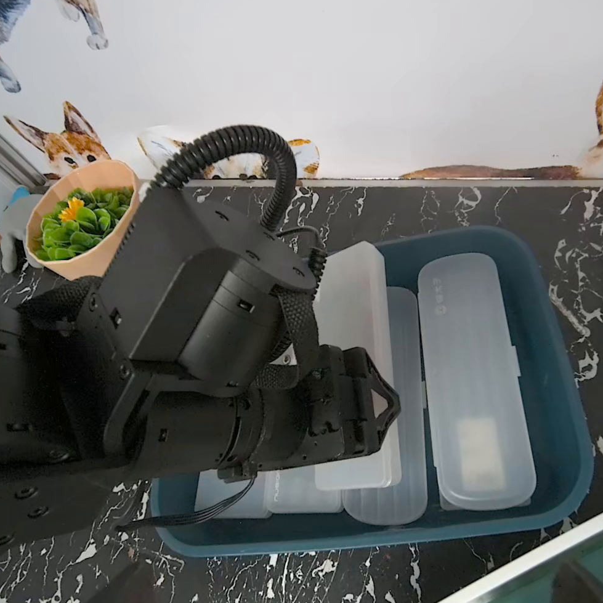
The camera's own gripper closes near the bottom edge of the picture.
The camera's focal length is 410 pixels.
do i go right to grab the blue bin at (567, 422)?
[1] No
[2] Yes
2
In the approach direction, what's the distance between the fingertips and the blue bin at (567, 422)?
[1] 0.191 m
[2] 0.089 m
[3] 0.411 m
1
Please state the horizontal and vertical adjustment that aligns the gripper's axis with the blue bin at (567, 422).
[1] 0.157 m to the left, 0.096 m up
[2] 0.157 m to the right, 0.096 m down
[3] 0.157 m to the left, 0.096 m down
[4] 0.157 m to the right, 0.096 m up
2
